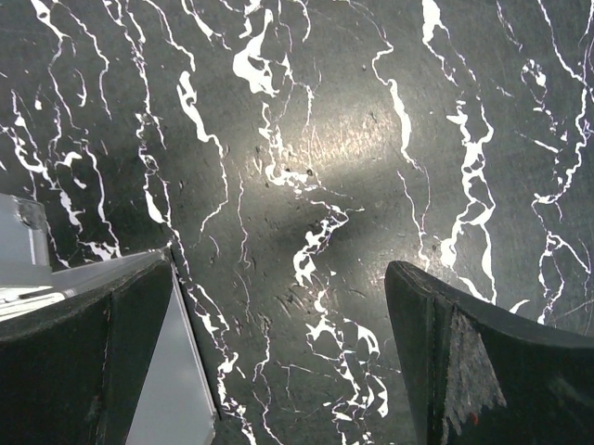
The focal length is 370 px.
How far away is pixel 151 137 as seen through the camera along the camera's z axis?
27.7 centimetres

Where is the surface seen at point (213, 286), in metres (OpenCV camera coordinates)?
(-0.067, 0.048, 0.289)

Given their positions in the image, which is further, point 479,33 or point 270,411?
point 270,411

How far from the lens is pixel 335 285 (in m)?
0.278

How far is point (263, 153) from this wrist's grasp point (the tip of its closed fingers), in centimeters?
14.0

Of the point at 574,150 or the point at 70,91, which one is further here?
the point at 70,91

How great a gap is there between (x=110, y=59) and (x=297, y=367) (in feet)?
0.910

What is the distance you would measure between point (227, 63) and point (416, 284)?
22.0 centimetres

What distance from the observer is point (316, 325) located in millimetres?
285

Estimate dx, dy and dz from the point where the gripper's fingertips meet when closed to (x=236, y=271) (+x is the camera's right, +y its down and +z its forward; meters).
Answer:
(-0.040, 0.019, 0.136)

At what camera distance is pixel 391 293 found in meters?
0.141

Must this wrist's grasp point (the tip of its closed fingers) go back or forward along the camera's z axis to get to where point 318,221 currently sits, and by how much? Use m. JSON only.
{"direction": "forward", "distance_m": 0.123}

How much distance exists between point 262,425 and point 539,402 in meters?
0.287

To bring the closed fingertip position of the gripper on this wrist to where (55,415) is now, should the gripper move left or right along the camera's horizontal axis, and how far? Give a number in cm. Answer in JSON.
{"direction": "left", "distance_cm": 4.3}

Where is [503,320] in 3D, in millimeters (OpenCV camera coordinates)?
(47, 22, 83)

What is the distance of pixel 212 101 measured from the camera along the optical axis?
0.268 meters

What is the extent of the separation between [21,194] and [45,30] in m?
0.129

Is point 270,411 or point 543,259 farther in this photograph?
point 270,411

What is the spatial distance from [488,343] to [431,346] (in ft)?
0.103

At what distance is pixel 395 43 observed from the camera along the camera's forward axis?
249 mm

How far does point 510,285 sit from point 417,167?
110 mm

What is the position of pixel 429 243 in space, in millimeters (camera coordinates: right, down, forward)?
(96, 13, 266)

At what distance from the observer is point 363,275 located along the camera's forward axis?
275 millimetres

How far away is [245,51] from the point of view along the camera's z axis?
0.260 m

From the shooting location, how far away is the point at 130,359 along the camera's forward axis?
4.38 inches
